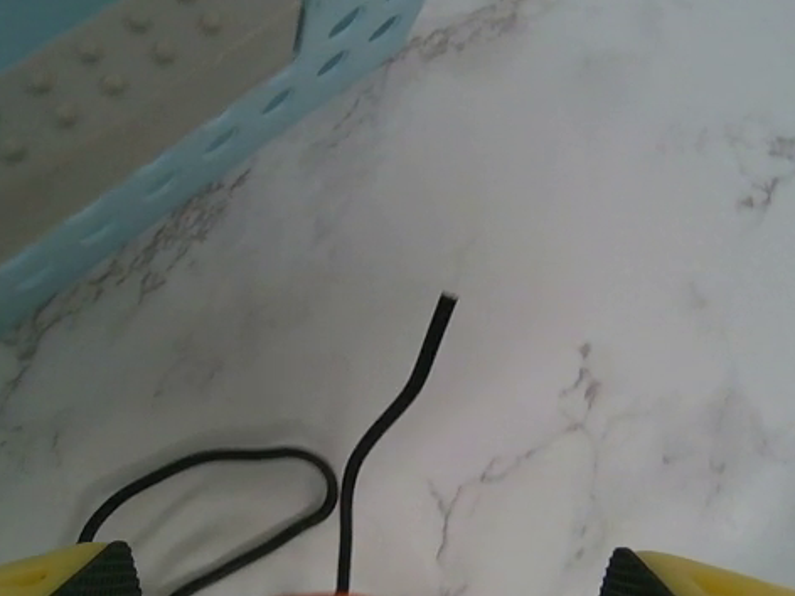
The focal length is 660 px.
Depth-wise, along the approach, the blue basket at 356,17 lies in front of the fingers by 7 cm.
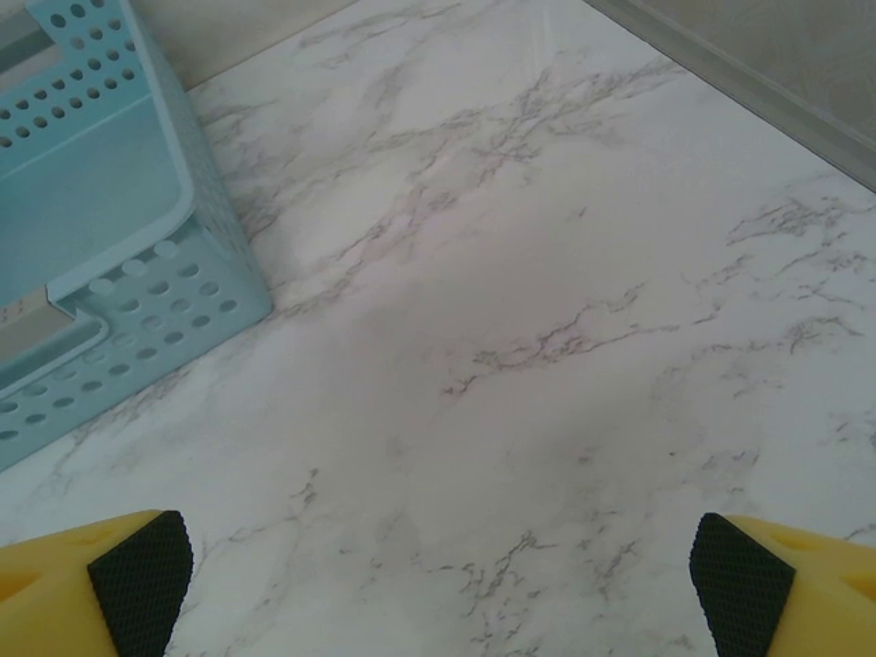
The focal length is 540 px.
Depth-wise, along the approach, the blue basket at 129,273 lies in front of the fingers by 13 cm.
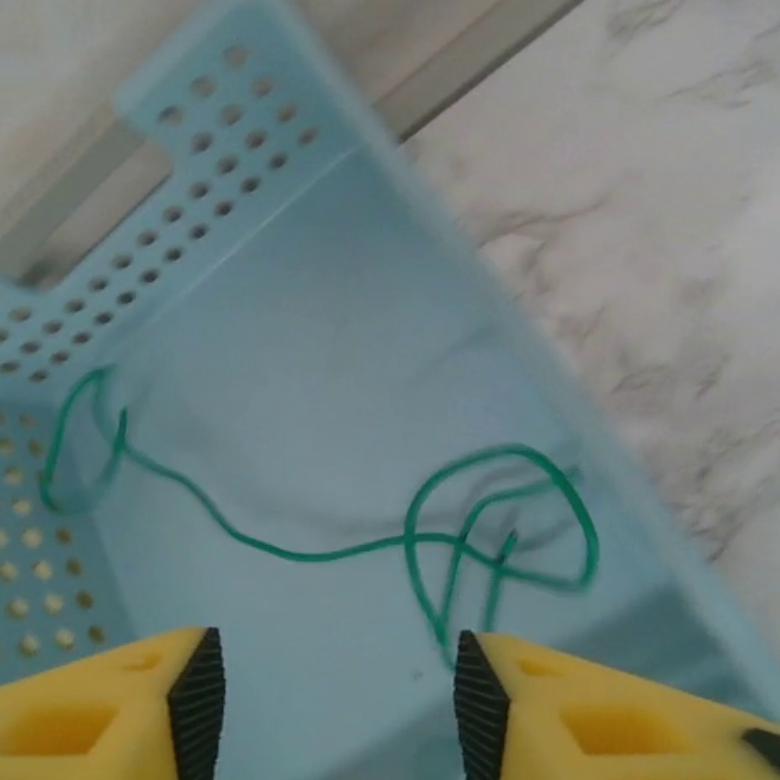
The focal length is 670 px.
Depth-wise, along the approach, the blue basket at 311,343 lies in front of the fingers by 18 cm.
